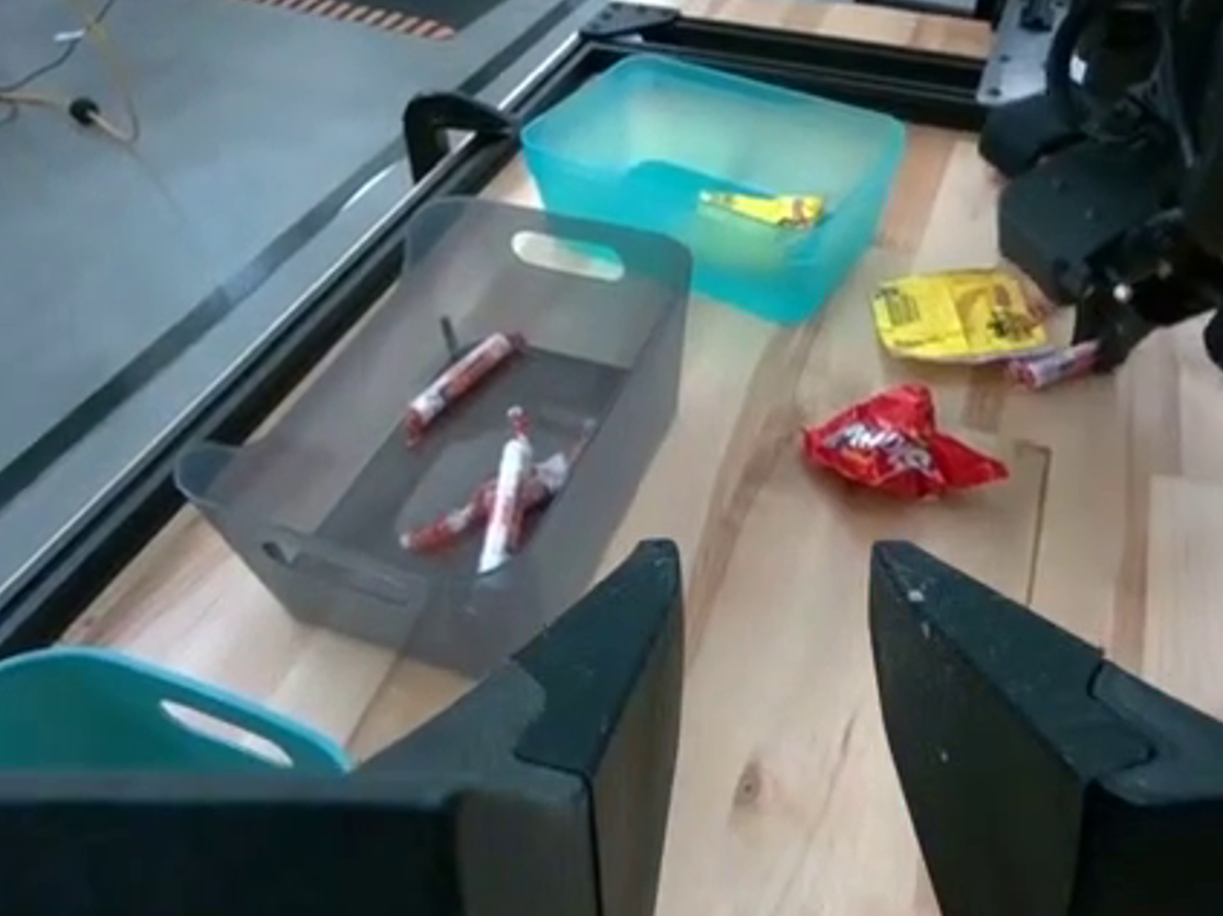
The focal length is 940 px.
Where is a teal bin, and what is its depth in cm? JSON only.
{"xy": [669, 131], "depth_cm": 59.4}
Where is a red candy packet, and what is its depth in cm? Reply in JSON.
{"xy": [880, 446], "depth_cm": 40.4}
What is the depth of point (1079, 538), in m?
0.396
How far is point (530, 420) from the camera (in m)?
0.447
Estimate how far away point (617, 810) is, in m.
0.065
